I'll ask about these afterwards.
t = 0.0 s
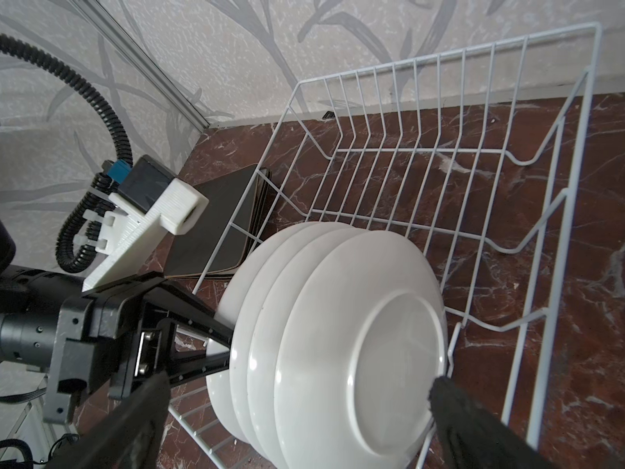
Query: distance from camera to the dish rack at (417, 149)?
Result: 0.395 meters
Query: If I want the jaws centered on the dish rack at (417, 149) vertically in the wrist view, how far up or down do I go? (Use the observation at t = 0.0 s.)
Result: up by 0.018 meters
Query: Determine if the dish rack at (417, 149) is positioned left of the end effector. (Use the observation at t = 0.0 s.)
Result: no
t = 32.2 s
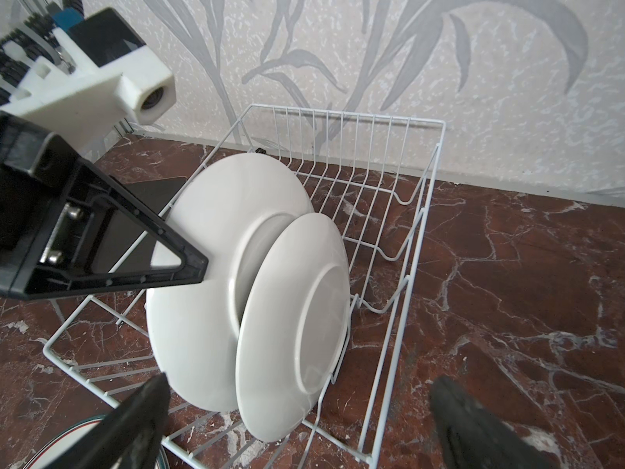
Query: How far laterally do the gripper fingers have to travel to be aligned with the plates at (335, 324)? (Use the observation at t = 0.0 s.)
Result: right by 0.028 meters
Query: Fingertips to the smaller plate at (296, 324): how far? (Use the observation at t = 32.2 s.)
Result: 0.095 meters
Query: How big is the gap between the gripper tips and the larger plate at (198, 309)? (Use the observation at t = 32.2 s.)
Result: 0.093 meters
